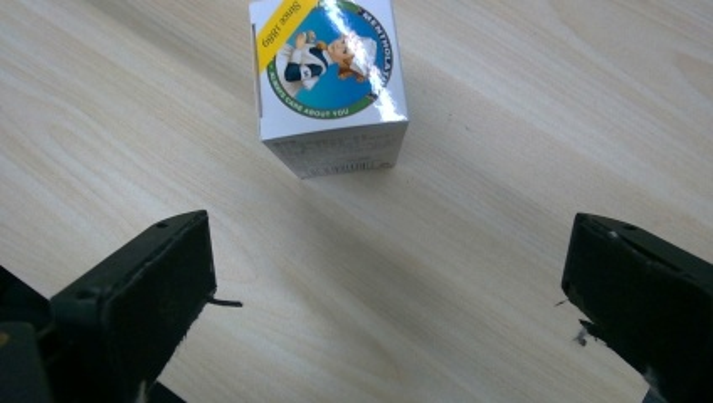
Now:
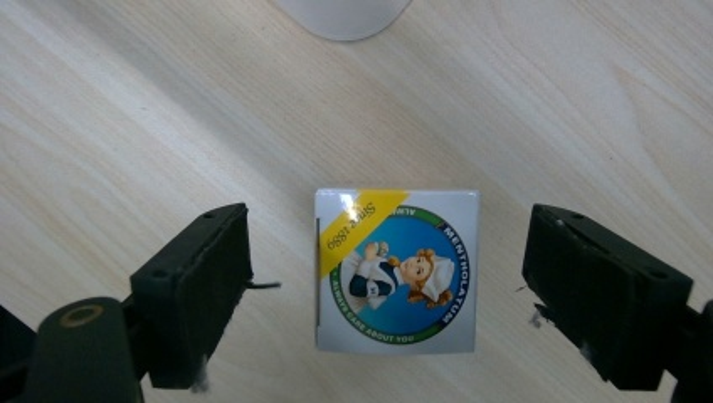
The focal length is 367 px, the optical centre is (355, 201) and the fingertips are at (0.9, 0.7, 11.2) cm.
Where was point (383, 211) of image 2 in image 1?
[307, 6]
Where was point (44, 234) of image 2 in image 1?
[21, 170]
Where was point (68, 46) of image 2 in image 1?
[50, 5]
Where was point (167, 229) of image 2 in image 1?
[141, 152]
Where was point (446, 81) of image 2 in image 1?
out of view
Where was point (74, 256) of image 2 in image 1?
[50, 187]
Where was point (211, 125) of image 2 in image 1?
[174, 52]
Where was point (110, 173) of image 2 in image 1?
[84, 106]
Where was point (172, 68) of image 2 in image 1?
[139, 11]
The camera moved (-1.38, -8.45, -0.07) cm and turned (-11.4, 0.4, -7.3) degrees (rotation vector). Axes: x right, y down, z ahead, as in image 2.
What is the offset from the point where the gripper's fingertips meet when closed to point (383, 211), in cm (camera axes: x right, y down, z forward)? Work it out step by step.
Match in image 1: (307, 6)
Lens distortion: small
Without the rotation = (307, 6) rotated by (11.4, -0.4, 7.3) degrees = (331, -106)
Disparity in y = -106 - 211 = -317 px
Pixels from centre = -106 - 201 = -307 px
Depth = (focal length · move down - pixels from centre · move ahead) / disparity = (367 · (-8.45) - (-307) · (-0.07)) / (-317) = (-3101.15 - 21.49) / (-317) = -3122.64 / (-317) = 9.9 cm
Right of the camera = (x - centre x) · depth / focal length = (383 - 355) · 9.9 / 367 = 0.8 cm
Down from the camera = (y - centre y) · depth / focal length = (211 - 201) · 9.9 / 367 = 0.3 cm
Offset = (right, down, depth) - fingertips = (0.8, 0.3, 9.9) - (0.9, 0.7, 11.2) = (-0.1, -0.4, -1.3) cm
Is that point where the fingertips would close? yes
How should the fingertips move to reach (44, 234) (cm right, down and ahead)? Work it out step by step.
Match in image 1: (21, 170)
Lens distortion: small
Without the rotation = (21, 170) rotated by (11.4, -0.4, 7.3) degrees = (11, 48)
Disparity in y = 48 - 234 = -186 px
Pixels from centre = 48 - 201 = -153 px
Depth = (focal length · move down - pixels from centre · move ahead) / disparity = (367 · (-8.45) - (-153) · (-0.07)) / (-186) = (-3101.15 - 10.71) / (-186) = -3111.86 / (-186) = 16.7 cm
Right of the camera = (x - centre x) · depth / focal length = (44 - 355) · 16.7 / 367 = -14.2 cm
Down from the camera = (y - centre y) · depth / focal length = (234 - 201) · 16.7 / 367 = 1.5 cm
Offset = (right, down, depth) - fingertips = (-14.2, 1.5, 16.7) - (0.9, 0.7, 11.2) = (-15.1, 0.8, 5.5) cm
Is that point where the fingertips would close? no
